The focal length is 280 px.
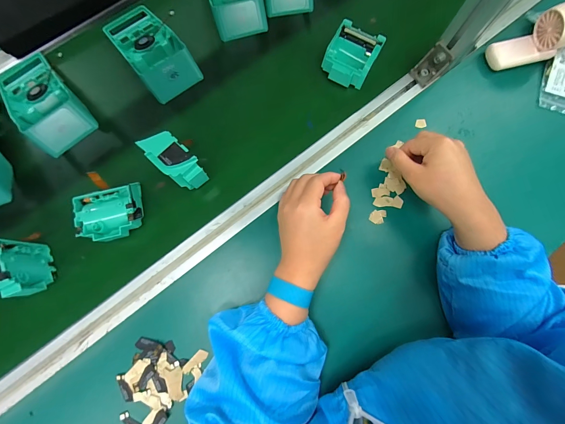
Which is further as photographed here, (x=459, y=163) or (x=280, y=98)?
(x=280, y=98)

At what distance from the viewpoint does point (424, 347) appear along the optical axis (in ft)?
0.950

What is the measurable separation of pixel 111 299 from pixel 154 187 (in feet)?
0.537

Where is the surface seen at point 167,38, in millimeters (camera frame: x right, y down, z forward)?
(-181, -272, 432)

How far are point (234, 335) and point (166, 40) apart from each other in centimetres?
44.5

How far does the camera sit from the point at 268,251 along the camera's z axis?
1.268 ft

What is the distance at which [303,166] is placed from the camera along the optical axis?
409 millimetres

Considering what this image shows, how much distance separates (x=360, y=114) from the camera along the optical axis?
432 millimetres

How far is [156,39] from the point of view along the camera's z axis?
0.439 m

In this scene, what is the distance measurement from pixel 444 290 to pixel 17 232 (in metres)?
0.588

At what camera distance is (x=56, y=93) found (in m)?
0.414

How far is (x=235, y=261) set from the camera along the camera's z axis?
38.5 cm

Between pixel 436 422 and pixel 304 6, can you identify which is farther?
pixel 304 6

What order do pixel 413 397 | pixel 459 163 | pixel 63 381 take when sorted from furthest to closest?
1. pixel 63 381
2. pixel 459 163
3. pixel 413 397

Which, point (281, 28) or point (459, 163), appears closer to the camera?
point (459, 163)

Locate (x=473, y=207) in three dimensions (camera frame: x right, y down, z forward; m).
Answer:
(0.211, -0.005, 0.304)

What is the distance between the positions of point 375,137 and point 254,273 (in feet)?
0.894

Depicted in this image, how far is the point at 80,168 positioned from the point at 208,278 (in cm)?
25.8

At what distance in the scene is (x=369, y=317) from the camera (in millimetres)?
385

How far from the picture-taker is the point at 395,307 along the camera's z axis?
0.384 m

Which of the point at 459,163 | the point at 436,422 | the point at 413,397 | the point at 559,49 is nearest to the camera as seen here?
the point at 436,422

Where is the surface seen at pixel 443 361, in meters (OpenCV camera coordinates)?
(0.150, 0.139, 0.257)

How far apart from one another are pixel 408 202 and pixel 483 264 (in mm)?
126
